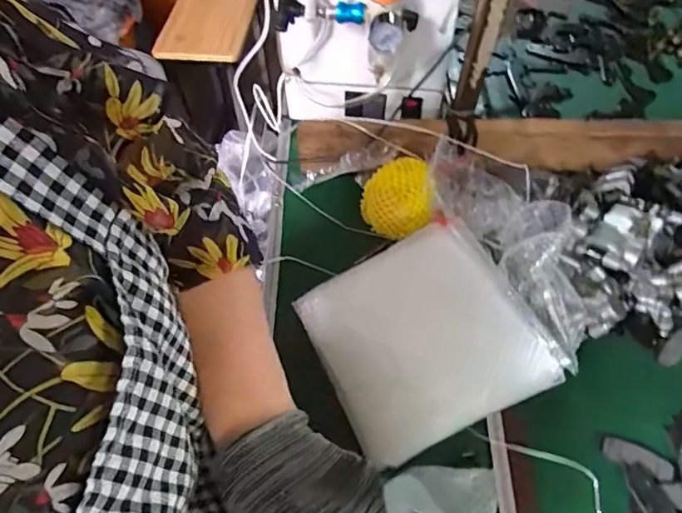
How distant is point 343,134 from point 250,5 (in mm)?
1119

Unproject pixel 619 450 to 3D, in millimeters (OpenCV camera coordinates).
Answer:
(303, 211, 542)

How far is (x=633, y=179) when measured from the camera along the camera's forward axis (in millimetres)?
678

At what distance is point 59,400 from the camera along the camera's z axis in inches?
7.59

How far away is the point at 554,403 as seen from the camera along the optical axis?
0.573 meters

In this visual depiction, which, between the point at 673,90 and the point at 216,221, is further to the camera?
the point at 673,90

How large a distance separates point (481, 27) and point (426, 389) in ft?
1.397

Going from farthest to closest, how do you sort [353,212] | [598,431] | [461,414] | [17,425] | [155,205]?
[353,212] → [598,431] → [461,414] → [155,205] → [17,425]

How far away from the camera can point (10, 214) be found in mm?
193

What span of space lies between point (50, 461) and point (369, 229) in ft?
1.756

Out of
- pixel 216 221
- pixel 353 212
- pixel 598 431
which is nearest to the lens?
pixel 216 221

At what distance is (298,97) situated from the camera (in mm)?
755

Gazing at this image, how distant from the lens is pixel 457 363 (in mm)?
520

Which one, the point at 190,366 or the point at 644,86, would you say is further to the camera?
the point at 644,86

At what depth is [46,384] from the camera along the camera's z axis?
191 mm

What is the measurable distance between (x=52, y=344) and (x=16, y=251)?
0.126 feet

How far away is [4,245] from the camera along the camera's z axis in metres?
0.189

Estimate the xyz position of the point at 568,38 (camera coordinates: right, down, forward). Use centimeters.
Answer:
(42.2, -40.3, 92.3)

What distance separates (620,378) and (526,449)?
0.531ft

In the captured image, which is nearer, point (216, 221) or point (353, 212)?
point (216, 221)

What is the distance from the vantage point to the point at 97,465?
18.8 cm

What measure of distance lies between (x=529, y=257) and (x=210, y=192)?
39.5 cm

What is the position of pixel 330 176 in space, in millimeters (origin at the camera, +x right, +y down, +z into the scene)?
(-15, -114, 708)
